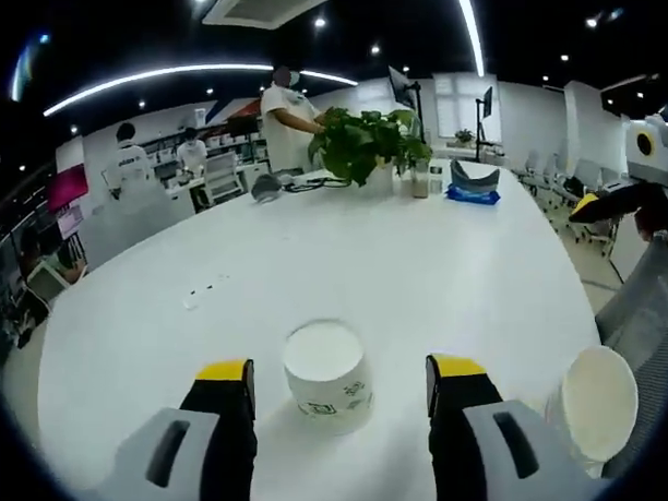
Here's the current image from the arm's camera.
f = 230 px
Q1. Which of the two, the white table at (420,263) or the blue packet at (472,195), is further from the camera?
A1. blue packet

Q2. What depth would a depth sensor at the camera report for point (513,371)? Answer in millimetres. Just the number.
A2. 155

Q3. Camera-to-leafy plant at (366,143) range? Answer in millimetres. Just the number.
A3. 572

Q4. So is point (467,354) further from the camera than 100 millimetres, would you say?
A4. yep

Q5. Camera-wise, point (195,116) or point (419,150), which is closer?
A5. point (419,150)

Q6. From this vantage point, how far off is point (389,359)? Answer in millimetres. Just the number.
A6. 208

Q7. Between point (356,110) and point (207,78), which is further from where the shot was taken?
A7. point (356,110)

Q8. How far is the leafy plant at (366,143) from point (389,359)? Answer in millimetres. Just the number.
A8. 540

